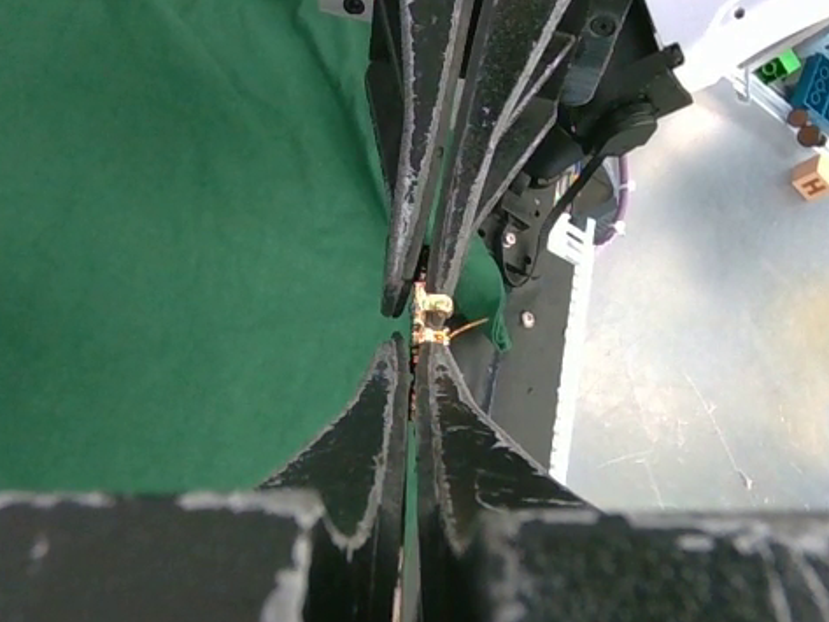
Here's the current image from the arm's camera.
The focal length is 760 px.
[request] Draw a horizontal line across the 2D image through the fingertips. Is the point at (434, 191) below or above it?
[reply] In the 2D image, the point at (434, 191) is above the fingertips.
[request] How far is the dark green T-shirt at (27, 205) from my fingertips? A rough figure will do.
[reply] My estimate: 28 centimeters.
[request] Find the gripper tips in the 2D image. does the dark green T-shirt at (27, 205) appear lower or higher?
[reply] The dark green T-shirt at (27, 205) is higher in the 2D image.
